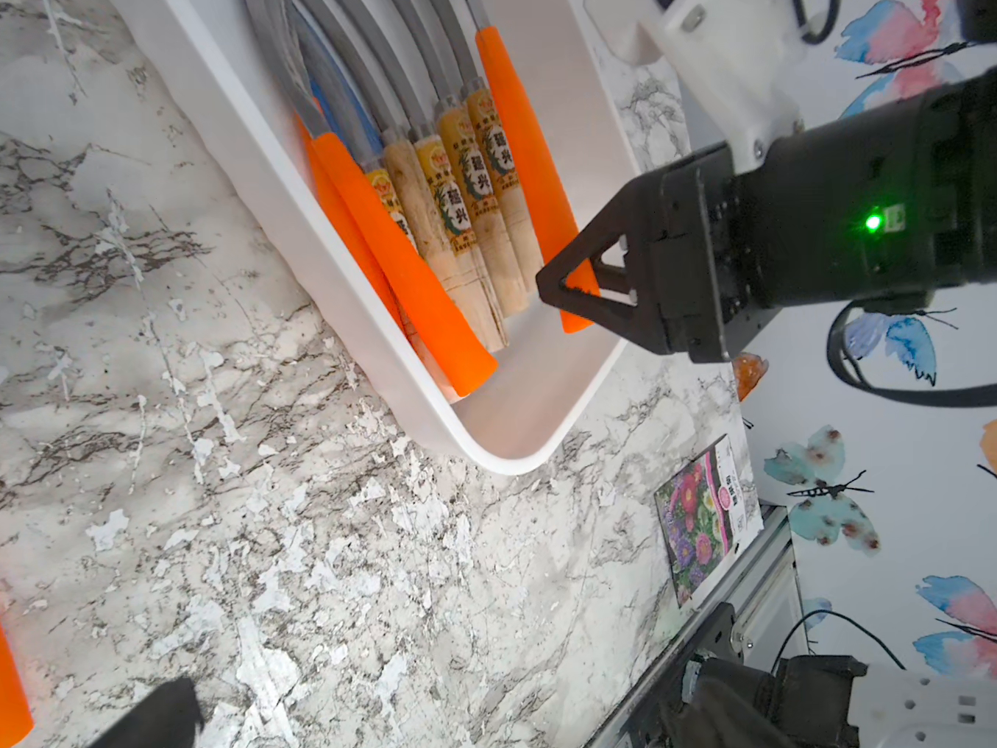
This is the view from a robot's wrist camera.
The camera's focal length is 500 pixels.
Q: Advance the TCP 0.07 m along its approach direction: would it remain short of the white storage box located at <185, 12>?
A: yep
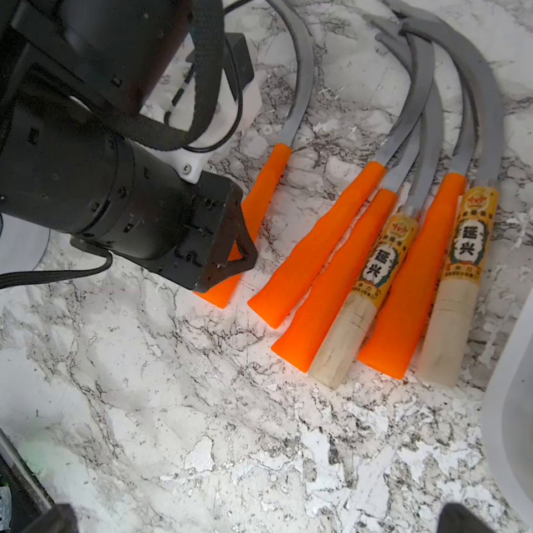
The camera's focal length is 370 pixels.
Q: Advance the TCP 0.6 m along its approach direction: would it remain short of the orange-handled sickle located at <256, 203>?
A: nope
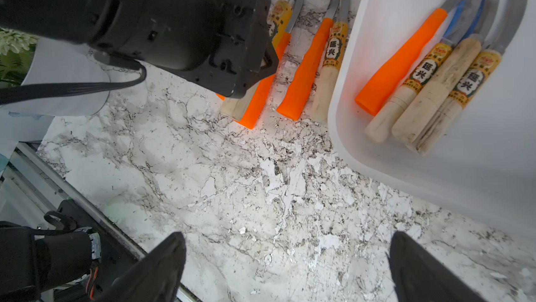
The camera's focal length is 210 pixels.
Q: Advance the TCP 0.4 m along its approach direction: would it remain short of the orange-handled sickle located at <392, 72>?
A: nope
